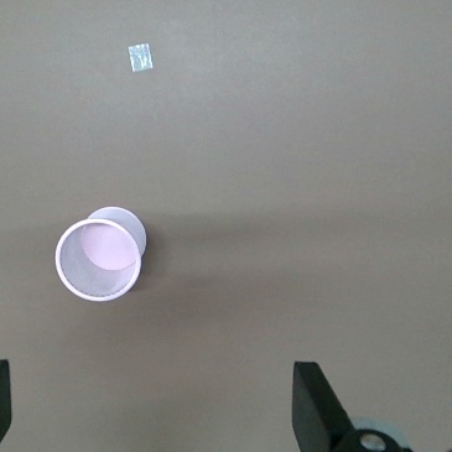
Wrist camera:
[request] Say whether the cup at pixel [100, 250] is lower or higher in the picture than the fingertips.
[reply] Higher.
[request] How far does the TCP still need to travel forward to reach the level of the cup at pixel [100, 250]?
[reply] 17.0 inches.
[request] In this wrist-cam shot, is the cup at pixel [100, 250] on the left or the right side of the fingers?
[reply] Left.
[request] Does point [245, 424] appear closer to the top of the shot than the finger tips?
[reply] No.
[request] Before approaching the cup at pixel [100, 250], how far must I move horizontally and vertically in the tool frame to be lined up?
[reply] 3.7 inches to the left and 2.0 inches down.
